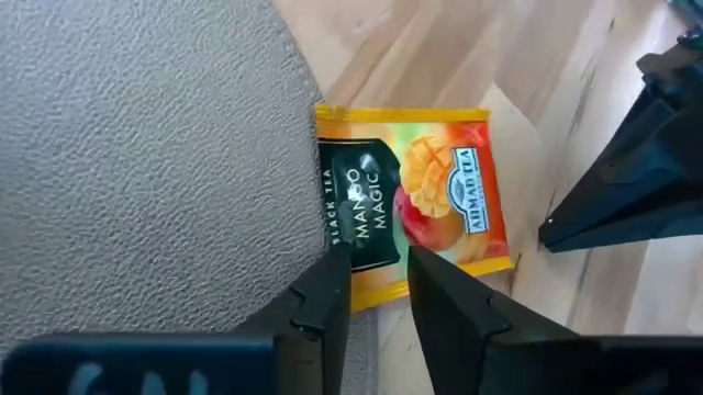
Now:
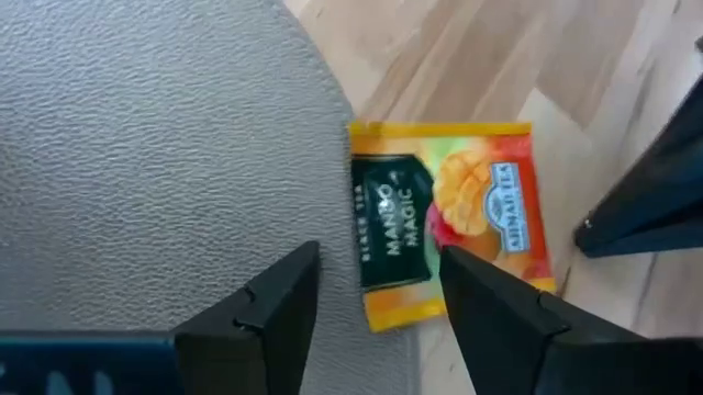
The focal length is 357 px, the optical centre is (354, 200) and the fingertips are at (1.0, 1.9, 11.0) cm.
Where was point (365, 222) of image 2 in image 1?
[334, 205]
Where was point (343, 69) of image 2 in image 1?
[312, 46]
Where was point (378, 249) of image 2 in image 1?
[348, 232]
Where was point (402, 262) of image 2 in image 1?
[371, 245]
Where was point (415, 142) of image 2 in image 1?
[381, 127]
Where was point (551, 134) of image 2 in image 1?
[506, 128]
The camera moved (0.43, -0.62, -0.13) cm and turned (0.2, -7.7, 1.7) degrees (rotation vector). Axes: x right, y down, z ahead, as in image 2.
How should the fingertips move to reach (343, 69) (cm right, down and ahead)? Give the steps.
Match in image 1: (312, 46)
Lens distortion: small
Corrected for the turn = (312, 46) rotated by (-0.2, 7.7, -1.7) degrees = (356, 49)
Shift in y = 49 - 69 = -20 px
Pixels from centre = 49 - 200 = -151 px
Depth = (focal length × move down - pixels from centre × move ahead) / shift = (357 × (-0.62) - (-151) × (-0.13)) / (-20) = (-221.34 - 19.63) / (-20) = -240.97 / (-20) = 12.0 cm
Right of the camera = (x - centre x) × depth / focal length = (343 - 354) × 12.0 / 357 = -0.4 cm
Down from the camera = (y - centre y) × depth / focal length = (69 - 200) × 12.0 / 357 = -4.4 cm
Offset = (right, down, depth) - fingertips = (-0.4, -4.4, 12.0) - (1.0, 1.9, 11.0) = (-1.4, -6.3, 1.0) cm
Between the fingers? no
